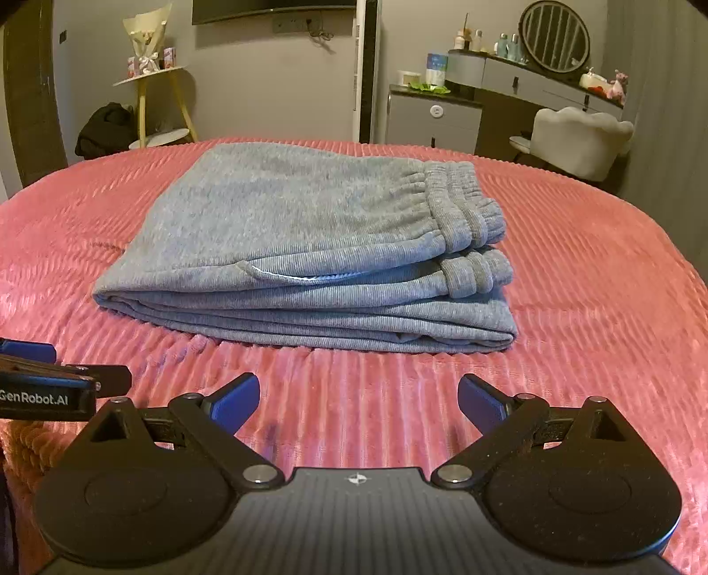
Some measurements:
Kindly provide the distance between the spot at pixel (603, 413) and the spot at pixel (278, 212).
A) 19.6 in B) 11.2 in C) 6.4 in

B

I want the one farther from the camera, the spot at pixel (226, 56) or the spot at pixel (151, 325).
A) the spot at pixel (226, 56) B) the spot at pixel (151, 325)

A

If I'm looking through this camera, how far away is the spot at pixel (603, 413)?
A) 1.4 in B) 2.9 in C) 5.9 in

B

